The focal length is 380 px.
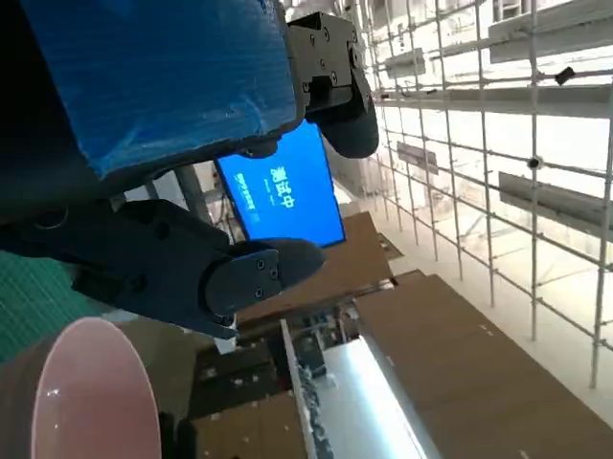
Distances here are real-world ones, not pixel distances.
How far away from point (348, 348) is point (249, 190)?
98.69 inches

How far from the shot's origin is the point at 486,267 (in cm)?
379.3

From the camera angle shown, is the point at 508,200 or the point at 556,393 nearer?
the point at 556,393

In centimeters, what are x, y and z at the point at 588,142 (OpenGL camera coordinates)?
(192.8, 60.7, -253.1)

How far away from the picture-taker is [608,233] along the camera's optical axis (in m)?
2.512

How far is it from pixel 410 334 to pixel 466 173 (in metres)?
1.872

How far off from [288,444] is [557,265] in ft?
8.289

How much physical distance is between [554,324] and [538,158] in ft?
4.554

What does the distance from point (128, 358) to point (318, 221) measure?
0.932m

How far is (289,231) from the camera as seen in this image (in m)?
1.240

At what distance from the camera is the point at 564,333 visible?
117.98 inches

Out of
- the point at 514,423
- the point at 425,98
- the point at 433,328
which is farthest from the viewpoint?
the point at 425,98

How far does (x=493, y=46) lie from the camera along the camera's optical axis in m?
2.981

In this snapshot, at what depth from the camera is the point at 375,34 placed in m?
4.776

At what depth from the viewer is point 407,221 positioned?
5.090m

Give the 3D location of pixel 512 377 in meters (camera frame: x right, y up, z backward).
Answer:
(1.392, -0.976, -2.496)

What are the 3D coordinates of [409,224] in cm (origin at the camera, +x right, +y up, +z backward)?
(140.4, 10.4, -507.1)

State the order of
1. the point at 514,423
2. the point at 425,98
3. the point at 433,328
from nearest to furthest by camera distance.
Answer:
the point at 514,423 < the point at 433,328 < the point at 425,98

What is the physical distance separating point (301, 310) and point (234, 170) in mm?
2465

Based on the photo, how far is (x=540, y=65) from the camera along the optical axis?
8.767ft

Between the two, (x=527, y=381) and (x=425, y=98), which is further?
(x=425, y=98)

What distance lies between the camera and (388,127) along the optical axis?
511.6 cm

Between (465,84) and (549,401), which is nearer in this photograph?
(549,401)
